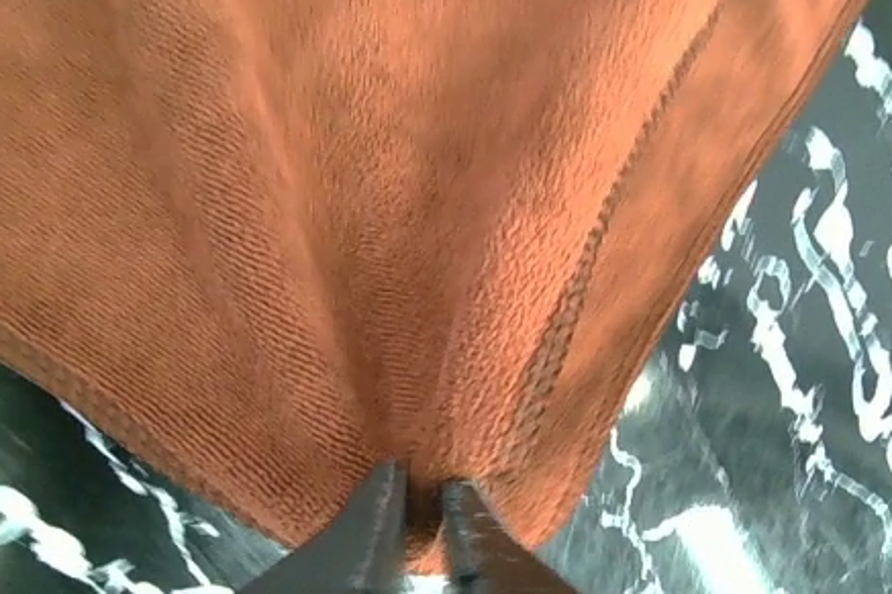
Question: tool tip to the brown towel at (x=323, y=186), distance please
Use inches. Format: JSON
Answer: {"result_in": 2.8}

